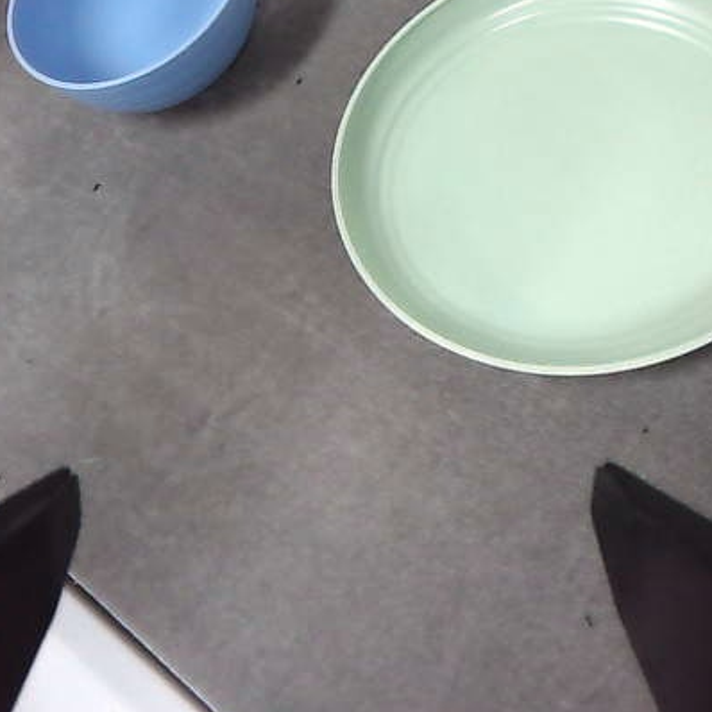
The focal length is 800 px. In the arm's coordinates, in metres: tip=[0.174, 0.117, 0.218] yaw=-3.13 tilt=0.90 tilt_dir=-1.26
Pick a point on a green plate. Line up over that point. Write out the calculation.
Green plate: at (591, 156)
Going straight down, the gripper lands at: (521, 621)
Offset right in the picture ~ 0.048 m
Offset up in the picture ~ 0.183 m
Picture right, in the arm's axes = (cos(yaw), sin(yaw)) = (cos(-3.13), sin(-3.13)) = (-1.000, -0.012)
Picture up, in the arm's axes = (-sin(yaw), cos(yaw)) = (0.012, -1.000)
Move = offset right * picture right + offset up * picture up = 0.048 * (-1.000, -0.012) + 0.183 * (0.012, -1.000) = (-0.046, -0.184) m
Target = tip + move = (0.174, 0.117) + (-0.046, -0.184) = (0.128, -0.067) m
Length of the move = sqrt((-0.046)**2 + (-0.184)**2) = 0.190 m
Lined up already (within 0.02 m)? 0.190 >= 0.02, so no
